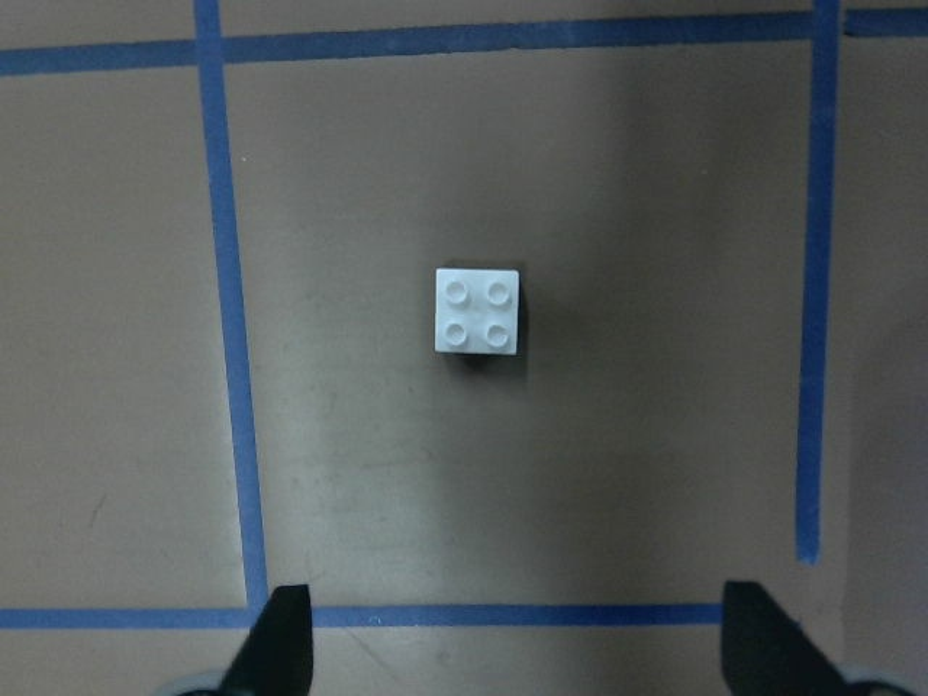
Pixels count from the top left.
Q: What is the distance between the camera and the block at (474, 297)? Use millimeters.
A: ~277 millimeters
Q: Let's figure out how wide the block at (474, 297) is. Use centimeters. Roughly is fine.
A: ~3 centimeters
